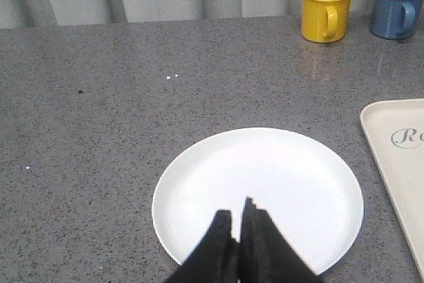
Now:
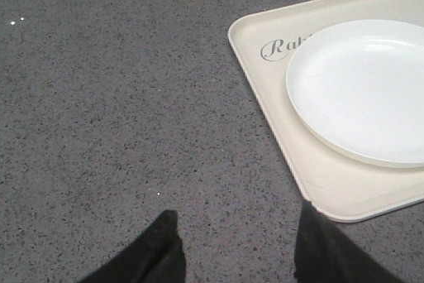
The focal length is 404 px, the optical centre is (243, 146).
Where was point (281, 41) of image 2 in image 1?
[414, 131]
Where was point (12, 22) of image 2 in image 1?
[168, 77]
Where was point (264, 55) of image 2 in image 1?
[395, 141]
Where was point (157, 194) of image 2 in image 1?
hidden
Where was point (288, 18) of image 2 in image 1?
[423, 110]
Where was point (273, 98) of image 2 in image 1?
[401, 186]
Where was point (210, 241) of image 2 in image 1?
out of view
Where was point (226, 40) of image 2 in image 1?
[357, 121]
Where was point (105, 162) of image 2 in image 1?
hidden
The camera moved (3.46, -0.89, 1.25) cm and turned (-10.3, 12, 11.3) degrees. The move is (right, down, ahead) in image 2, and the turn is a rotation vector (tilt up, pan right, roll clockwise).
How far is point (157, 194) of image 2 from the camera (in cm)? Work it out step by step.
In image 1: hidden, so can't triangulate
Estimated depth ≈ 33.1 cm
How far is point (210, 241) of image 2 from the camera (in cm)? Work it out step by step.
In image 1: out of view, so can't triangulate
Estimated depth ≈ 30.4 cm
